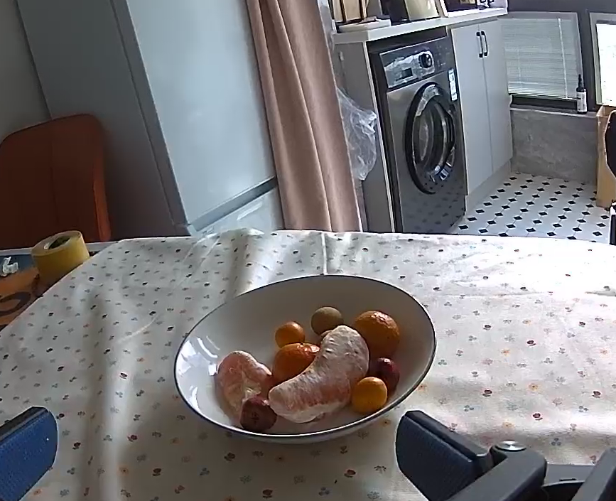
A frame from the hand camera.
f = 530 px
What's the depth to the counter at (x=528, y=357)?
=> The depth is 0.400m.
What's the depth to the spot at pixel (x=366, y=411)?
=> The depth is 0.362m.
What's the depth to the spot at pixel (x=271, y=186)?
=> The depth is 1.431m.
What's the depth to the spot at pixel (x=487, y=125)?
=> The depth is 2.439m.
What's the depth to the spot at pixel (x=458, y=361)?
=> The depth is 0.417m.
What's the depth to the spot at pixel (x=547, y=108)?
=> The depth is 2.588m.
